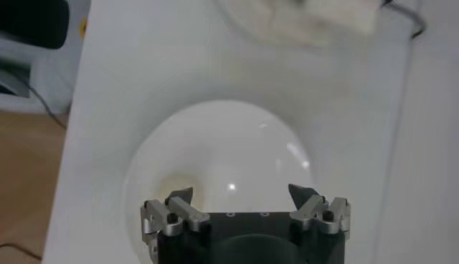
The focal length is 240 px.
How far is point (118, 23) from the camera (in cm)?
34.9
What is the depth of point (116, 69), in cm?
35.0
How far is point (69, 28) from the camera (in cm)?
75.7
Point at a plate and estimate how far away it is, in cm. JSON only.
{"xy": [223, 151], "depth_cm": 39.1}
